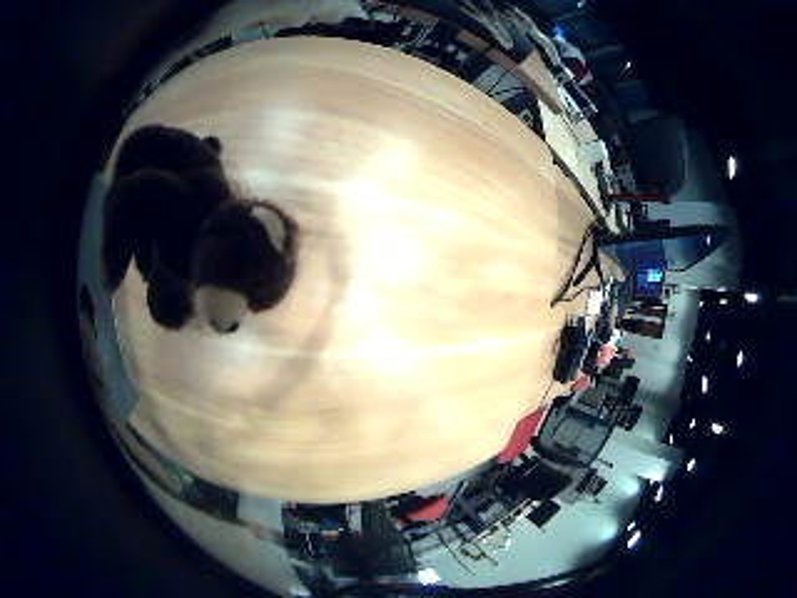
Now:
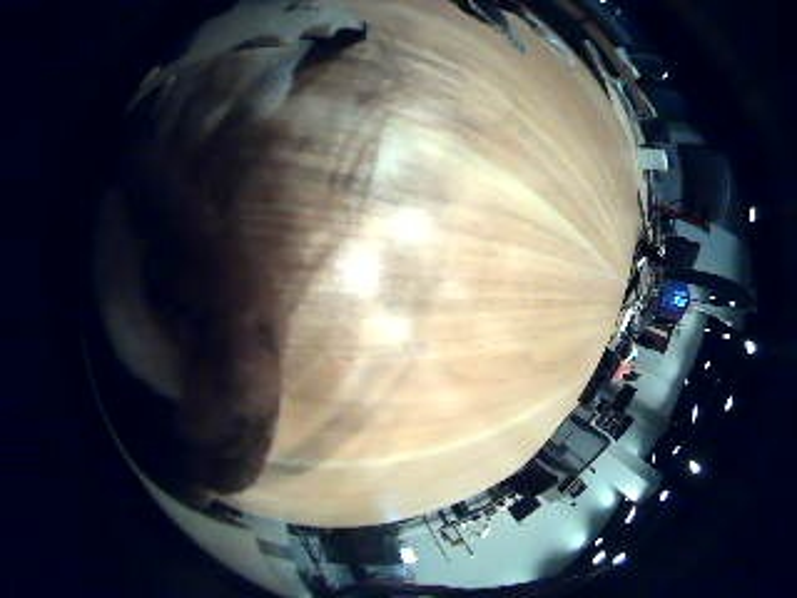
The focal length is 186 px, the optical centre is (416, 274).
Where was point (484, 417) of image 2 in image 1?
[406, 325]
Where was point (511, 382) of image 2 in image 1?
[417, 300]
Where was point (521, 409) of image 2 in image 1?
[442, 334]
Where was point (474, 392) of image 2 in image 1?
[390, 298]
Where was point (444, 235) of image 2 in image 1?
[361, 221]
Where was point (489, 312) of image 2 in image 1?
[386, 252]
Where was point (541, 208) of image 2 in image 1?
[410, 206]
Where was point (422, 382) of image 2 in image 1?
[358, 282]
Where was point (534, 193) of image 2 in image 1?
[405, 200]
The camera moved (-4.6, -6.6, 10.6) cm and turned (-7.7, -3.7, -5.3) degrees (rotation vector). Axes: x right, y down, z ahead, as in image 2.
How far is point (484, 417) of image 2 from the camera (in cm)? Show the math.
Match in image 1: (406, 325)
Lens distortion: too large to triangulate
Depth ≈ 9.9 cm
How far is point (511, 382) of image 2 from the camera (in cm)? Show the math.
Match in image 1: (417, 300)
Lens distortion: too large to triangulate
Depth ≈ 9.9 cm
